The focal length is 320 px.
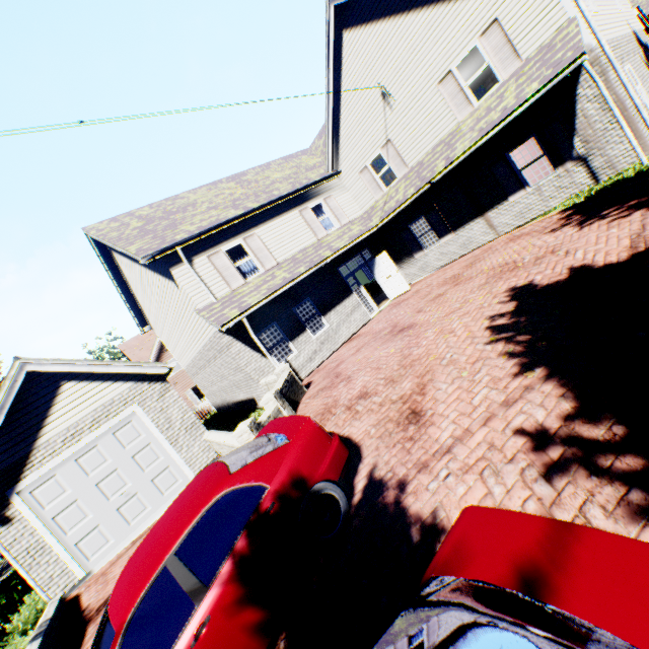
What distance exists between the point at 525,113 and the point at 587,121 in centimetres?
177

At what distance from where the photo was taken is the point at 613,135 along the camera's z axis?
9586 millimetres

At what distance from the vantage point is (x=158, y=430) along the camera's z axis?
33.7 feet

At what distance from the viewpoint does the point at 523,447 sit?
326 cm

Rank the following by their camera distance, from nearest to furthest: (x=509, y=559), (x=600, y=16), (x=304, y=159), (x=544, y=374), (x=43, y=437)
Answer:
(x=509, y=559)
(x=544, y=374)
(x=43, y=437)
(x=600, y=16)
(x=304, y=159)

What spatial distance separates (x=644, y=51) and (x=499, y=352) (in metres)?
17.5

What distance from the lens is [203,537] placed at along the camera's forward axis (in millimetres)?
3408

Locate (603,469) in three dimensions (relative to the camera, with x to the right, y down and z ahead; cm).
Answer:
(225, 116, 261)

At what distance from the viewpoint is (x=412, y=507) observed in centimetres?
360

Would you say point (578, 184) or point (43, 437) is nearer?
point (43, 437)

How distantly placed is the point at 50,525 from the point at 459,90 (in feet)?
60.4

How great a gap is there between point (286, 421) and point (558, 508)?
10.9 feet

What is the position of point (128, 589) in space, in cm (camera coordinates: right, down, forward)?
(-198, 268, 328)

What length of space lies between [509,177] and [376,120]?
20.0 ft

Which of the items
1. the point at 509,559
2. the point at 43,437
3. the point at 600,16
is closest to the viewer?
the point at 509,559

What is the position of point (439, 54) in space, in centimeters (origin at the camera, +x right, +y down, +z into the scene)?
(401, -941, 1130)

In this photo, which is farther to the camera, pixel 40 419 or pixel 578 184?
pixel 578 184

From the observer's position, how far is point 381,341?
32.3 feet

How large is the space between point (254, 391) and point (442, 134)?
494 inches

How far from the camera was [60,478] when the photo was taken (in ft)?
29.3

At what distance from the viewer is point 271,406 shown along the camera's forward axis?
7.94 meters

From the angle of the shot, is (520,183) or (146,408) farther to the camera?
(520,183)

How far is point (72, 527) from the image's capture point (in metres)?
8.80
